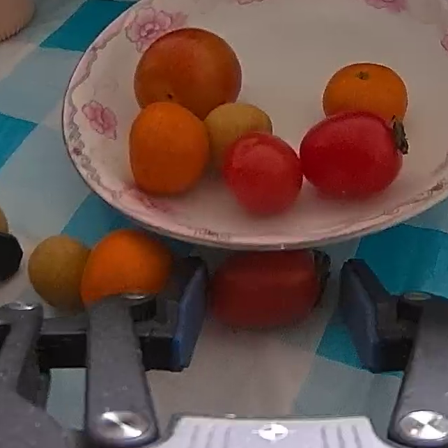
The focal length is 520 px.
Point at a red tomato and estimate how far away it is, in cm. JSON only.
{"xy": [263, 174], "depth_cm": 17.0}
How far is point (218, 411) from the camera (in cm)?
14.5
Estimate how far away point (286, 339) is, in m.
0.160
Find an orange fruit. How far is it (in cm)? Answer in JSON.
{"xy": [171, 146], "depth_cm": 17.8}
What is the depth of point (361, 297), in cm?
11.2
